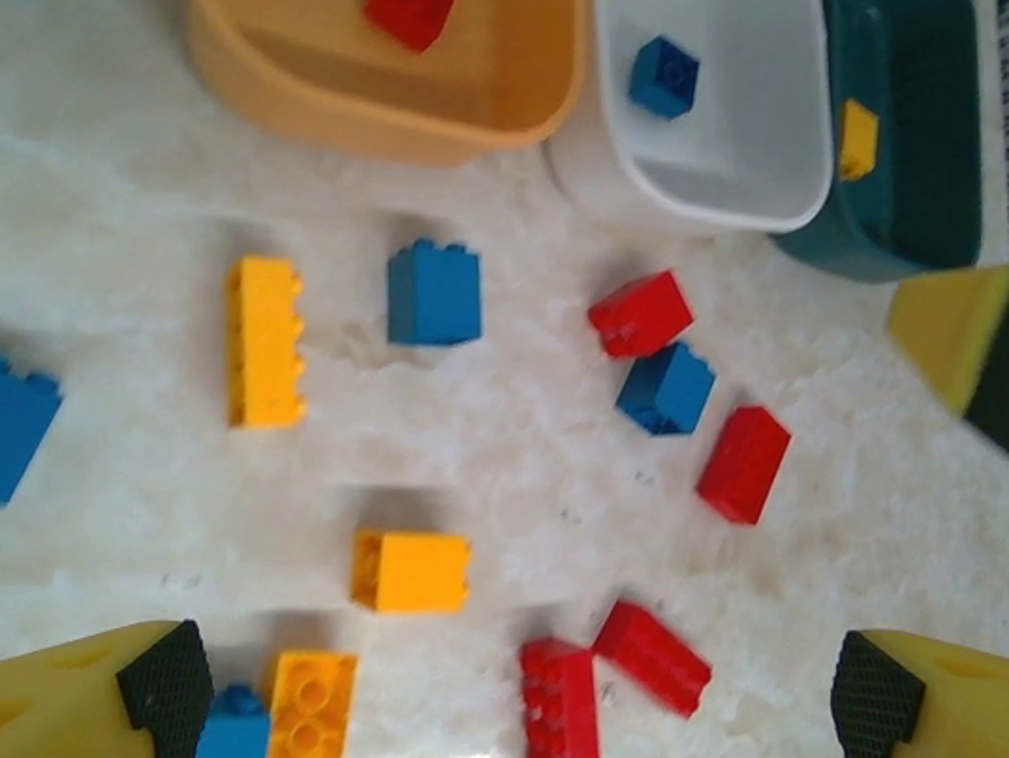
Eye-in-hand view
- Suppose the yellow lego @ (262, 283) gets towed away from the blue brick @ (667, 386). Which side of the yellow lego @ (262, 283) is at the back, right or left?
- Right.
- A point further along the ray from the yellow lego @ (262, 283) past the blue brick @ (667, 386) lies on which side of the blue brick @ (667, 386), left or right?
- Right.
- Where would you grab the orange bin @ (284, 42), its right or left side, to pull it in toward the middle of the image?
- Right.
